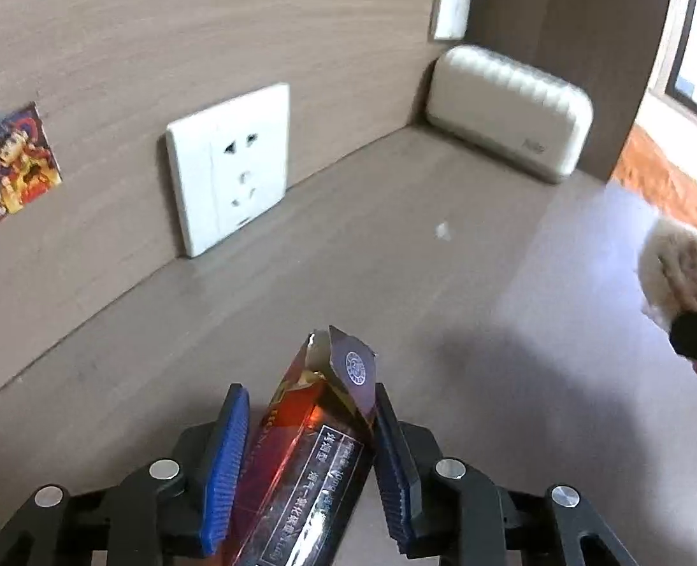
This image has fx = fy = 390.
What's the distance from my viewpoint to the ribbed box at <508, 129>, in mm? 350 millimetres.
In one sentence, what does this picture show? It shows a gripper holding a shiny package above a flat surface, with a power socket and a white ribbed case behind it.
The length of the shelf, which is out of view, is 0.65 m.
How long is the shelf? 0.65 m
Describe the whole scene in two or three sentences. A black gripper with blue pads holds a shiny dark and red package over a greyish-brown surface. Behind it is a wood-grain panel with a white power socket and a colourful sticker. A white ribbed case sits in the far corner, and something orange is visible at the right.
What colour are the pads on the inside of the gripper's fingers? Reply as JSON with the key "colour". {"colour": "blue"}
